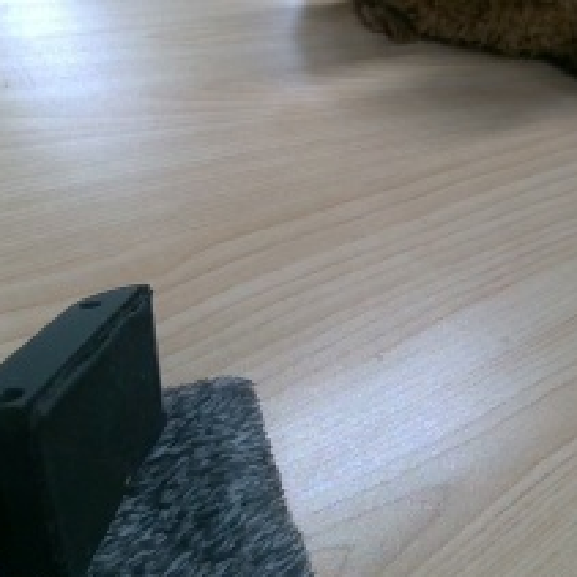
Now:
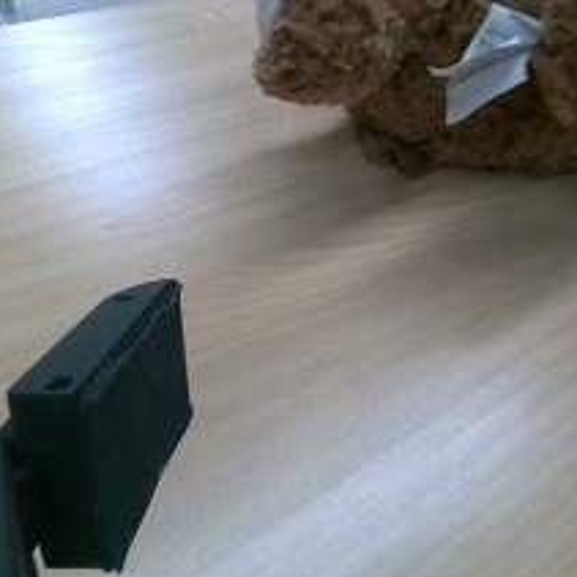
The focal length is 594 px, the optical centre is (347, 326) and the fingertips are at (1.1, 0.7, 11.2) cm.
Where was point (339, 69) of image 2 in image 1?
out of view
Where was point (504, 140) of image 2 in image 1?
[475, 12]
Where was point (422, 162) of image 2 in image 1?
[408, 30]
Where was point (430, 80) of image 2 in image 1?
out of view
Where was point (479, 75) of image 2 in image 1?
out of view
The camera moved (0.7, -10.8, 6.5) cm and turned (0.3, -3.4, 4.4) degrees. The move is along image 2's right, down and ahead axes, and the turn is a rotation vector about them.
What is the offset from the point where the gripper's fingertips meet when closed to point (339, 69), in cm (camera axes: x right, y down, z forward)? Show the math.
In image 1: out of view, so can't triangulate
Estimated depth ≈ 23.6 cm
Right of the camera = (x - centre x) × depth / focal length = (339 - 347) × 23.6 / 594 = -0.3 cm
Down from the camera = (y - centre y) × depth / focal length = (69 - 326) × 23.6 / 594 = -10.2 cm
From the fingertips = (right, down, depth) - fingertips = (-0.3, -10.2, 23.6) - (1.1, 0.7, 11.2) = (-1.4, -10.9, 12.4) cm
Between the fingers? no
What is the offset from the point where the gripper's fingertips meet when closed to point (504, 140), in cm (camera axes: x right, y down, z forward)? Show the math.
In image 1: (475, 12)
Lens distortion: small
Without the rotation = (475, 12) rotated by (-0.3, 3.4, -4.4) degrees = (487, 1)
Disparity in y = 1 - 140 = -139 px
Pixels from centre = 1 - 326 = -325 px
Depth = (focal length × move down - pixels from centre × move ahead) / disparity = (594 × (-10.8) - (-325) × 6.5) / (-139) = (-6415.2 - (-2112.5)) / (-139) = -4302.7 / (-139) = 31.0 cm
Right of the camera = (x - centre x) × depth / focal length = (504 - 347) × 31.0 / 594 = 8.2 cm
Down from the camera = (y - centre y) × depth / focal length = (140 - 326) × 31.0 / 594 = -9.7 cm
From the fingertips = (right, down, depth) - fingertips = (8.2, -9.7, 31.0) - (1.1, 0.7, 11.2) = (7.1, -10.4, 19.8) cm
Between the fingers? no
